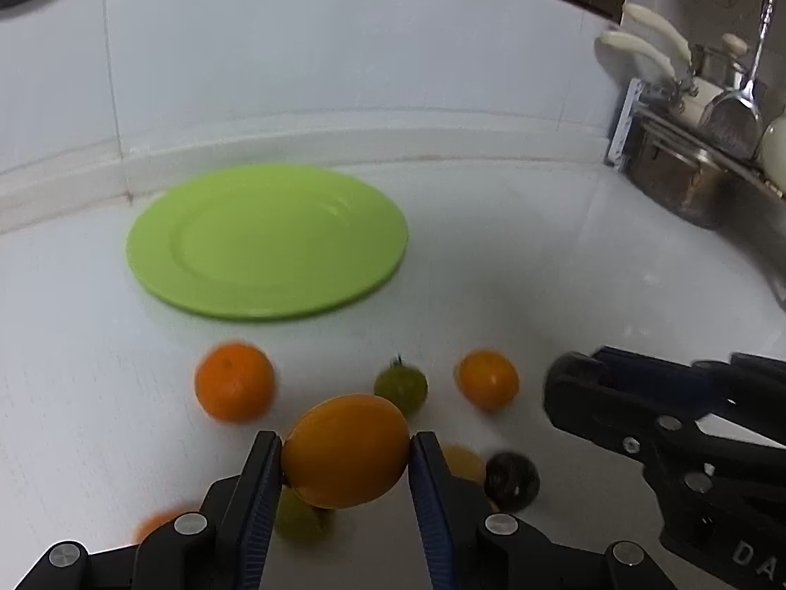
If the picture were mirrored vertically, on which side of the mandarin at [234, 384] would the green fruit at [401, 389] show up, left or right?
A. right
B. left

A

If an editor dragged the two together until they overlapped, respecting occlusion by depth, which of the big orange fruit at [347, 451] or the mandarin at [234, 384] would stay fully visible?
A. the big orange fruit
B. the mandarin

A

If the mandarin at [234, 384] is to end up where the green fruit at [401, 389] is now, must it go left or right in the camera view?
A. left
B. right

B

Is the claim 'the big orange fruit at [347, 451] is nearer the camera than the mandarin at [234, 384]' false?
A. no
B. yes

A

